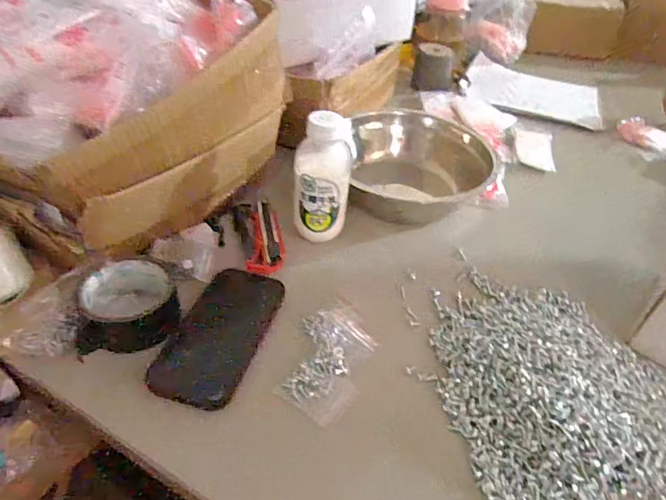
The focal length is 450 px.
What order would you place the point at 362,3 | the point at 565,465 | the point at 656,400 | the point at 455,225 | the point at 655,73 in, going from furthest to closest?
the point at 655,73 → the point at 362,3 → the point at 455,225 → the point at 656,400 → the point at 565,465

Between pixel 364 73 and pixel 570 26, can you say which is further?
pixel 570 26

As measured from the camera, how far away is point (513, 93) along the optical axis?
99.7 centimetres

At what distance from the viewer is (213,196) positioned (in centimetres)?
57.7

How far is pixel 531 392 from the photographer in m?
0.39

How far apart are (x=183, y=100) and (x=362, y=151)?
0.30 metres

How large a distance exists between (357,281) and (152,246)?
0.863 ft

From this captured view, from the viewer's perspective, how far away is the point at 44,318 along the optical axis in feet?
1.46

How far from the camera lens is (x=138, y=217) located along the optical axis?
19.29 inches

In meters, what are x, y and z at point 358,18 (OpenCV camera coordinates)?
(0.040, -0.361, 0.718)

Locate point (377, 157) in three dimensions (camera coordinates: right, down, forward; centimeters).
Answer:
(6.9, -14.3, 70.7)

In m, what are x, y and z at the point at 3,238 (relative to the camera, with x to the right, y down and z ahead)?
(-0.306, -0.010, 0.434)

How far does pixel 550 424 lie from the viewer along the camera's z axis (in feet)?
1.23

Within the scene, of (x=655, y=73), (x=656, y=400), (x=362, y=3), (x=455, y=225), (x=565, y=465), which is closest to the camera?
(x=565, y=465)

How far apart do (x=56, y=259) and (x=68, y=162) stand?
10.1 centimetres

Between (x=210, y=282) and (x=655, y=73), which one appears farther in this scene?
(x=655, y=73)

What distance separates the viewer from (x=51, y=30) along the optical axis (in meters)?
0.46

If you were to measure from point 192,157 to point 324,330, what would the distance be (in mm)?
240

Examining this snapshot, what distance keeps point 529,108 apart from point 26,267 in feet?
3.00

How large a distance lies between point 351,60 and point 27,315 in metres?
0.56

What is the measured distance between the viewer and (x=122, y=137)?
0.43m

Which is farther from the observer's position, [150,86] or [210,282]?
[210,282]

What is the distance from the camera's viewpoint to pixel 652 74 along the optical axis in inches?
45.98
